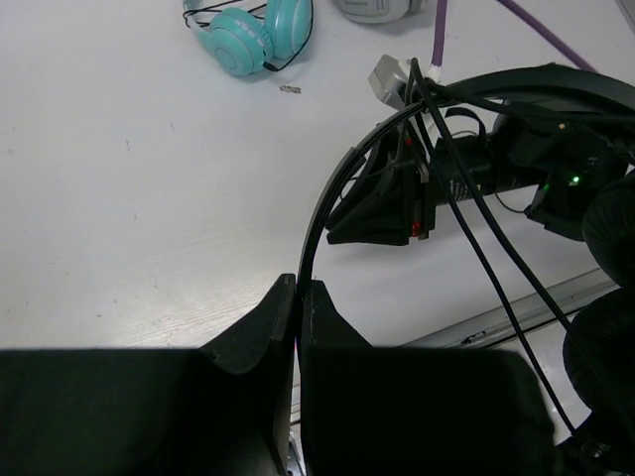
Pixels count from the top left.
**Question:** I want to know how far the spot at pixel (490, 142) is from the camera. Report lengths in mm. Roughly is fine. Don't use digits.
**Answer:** Three hundred twenty-eight millimetres

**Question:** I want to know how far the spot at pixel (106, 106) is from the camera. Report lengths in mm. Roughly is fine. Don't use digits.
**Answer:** Five hundred thirty-six millimetres

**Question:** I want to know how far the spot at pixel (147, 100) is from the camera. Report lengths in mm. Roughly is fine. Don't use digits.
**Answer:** Five hundred forty-one millimetres

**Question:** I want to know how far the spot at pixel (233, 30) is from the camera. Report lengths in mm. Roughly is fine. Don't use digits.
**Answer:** Four hundred eighty-nine millimetres

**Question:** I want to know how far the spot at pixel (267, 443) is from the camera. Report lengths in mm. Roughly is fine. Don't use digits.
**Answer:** Sixty-seven millimetres

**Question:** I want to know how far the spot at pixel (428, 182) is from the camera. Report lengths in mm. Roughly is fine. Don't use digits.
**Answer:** Three hundred twenty-four millimetres

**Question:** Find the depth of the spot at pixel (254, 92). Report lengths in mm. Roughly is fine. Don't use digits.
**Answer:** Five hundred fifty-three millimetres

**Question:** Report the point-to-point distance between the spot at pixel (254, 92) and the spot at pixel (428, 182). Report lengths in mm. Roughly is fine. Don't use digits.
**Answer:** Three hundred thirty-five millimetres

